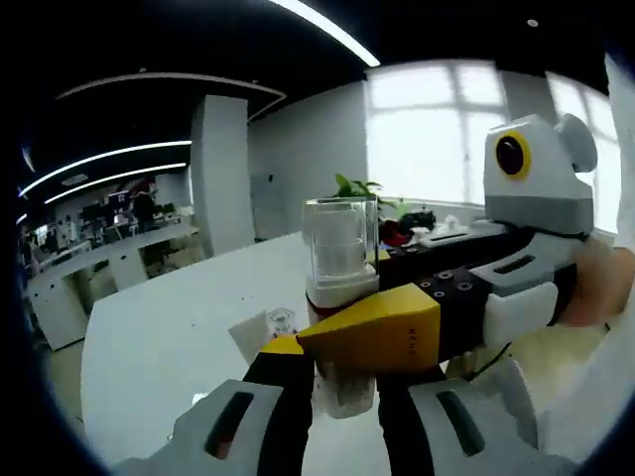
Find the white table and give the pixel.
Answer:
[159, 347]

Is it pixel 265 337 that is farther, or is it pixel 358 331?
pixel 265 337

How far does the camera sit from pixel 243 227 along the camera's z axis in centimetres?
283.8

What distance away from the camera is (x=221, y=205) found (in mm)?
2466

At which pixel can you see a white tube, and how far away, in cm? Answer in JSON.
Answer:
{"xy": [339, 288], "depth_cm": 7.5}

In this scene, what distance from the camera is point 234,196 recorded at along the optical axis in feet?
8.565

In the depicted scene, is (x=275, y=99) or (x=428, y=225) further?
(x=275, y=99)

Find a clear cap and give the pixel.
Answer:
(339, 243)

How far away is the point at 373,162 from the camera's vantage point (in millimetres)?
2309

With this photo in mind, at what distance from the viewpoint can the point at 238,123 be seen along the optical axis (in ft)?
7.665

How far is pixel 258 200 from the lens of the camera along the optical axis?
345.9 cm

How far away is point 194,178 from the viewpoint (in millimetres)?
2326

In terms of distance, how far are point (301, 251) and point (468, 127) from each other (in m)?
2.056

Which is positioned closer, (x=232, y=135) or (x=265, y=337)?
(x=265, y=337)

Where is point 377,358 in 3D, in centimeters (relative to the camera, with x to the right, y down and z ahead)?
(1.3, 3.7, 6.1)

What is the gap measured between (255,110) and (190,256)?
277.1cm

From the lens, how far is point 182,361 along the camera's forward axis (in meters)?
0.330

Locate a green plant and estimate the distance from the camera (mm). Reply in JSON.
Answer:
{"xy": [359, 188], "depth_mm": 1072}

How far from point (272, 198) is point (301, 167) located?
783mm

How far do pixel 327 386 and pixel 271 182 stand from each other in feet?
11.408

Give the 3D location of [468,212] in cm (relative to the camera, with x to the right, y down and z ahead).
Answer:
(132.3, -32.0, 181.2)
